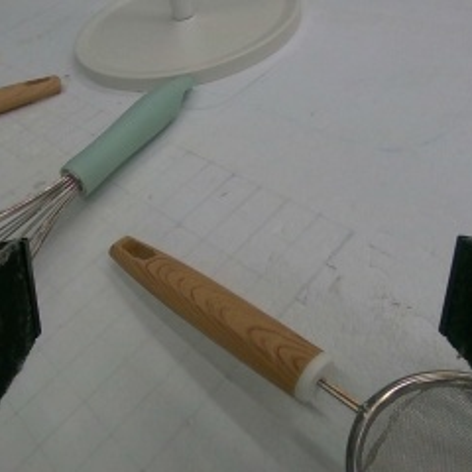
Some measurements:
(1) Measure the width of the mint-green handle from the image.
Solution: 22 mm wide.
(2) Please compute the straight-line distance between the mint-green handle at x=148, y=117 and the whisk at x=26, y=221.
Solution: It comes to 101 mm.
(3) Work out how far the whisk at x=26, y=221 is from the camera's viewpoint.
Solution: 258 mm, roughly.
